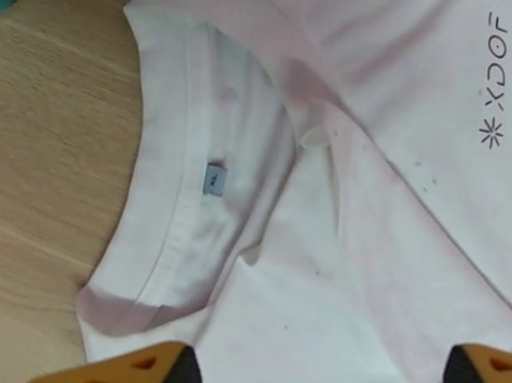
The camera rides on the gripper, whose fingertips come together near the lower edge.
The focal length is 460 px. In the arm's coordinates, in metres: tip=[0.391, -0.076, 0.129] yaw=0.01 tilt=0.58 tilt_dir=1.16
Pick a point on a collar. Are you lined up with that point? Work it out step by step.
Collar: at (162, 164)
Spot straight below the gripper: (253, 259)
Error right in the image ≈ -0.042 m
Error up in the image ≈ 0.043 m
Image right, in the arm's axes = (cos(yaw), sin(yaw)) = (cos(0.01), sin(0.01)) = (1.000, 0.010)
Image up, in the arm's axes = (-sin(yaw), cos(yaw)) = (-0.010, 1.000)
Move = error right × image right + error up × image up = -0.042 × (1.000, 0.010) + 0.043 × (-0.010, 1.000) = (-0.042, 0.043) m
Goal = tip + move = (0.391, -0.076) + (-0.042, 0.043) = (0.349, -0.033) m
Distance to move = √((-0.042)² + 0.043²) = 0.060 m
Lined up (within 0.02 m)? 0.060 ≥ 0.02, so no
